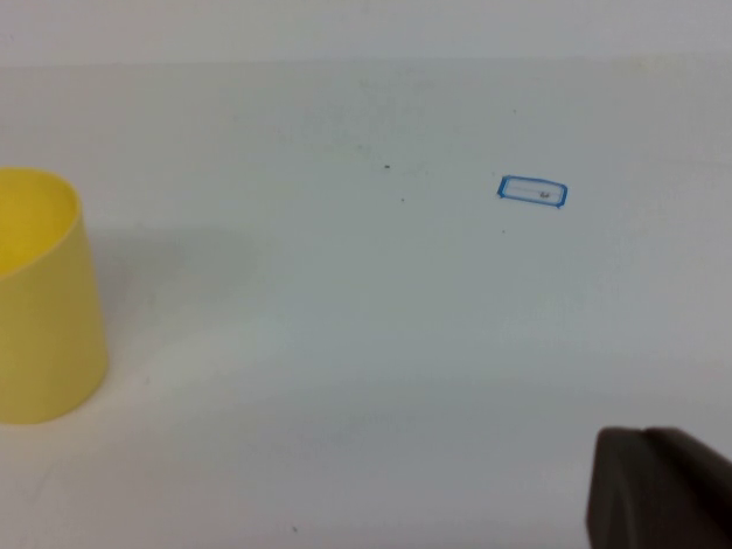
How far does the camera sit from the blue-edged label at (x=531, y=190)?
Options: 734 mm | 395 mm
395 mm
Work out which of point (x=403, y=159) and point (x=122, y=437) is closer to the camera.
Options: point (x=122, y=437) | point (x=403, y=159)
point (x=122, y=437)
depth of point (x=54, y=259)
Options: 164 mm | 362 mm | 243 mm | 538 mm
243 mm
How far would I have to move to get from the blue-edged label at (x=531, y=190) to point (x=403, y=159) in a straight line?
Options: 79 mm | 154 mm
79 mm
What is the depth value of point (x=510, y=416)?
Options: 282 mm | 551 mm
282 mm
Tell me if point (x=209, y=418) is nearer to the camera than 380 mm.
Options: Yes | No
Yes
I'm trying to figure out if point (x=664, y=419) or point (x=294, y=166) is closer to the camera. Which?
Options: point (x=294, y=166) | point (x=664, y=419)
point (x=664, y=419)
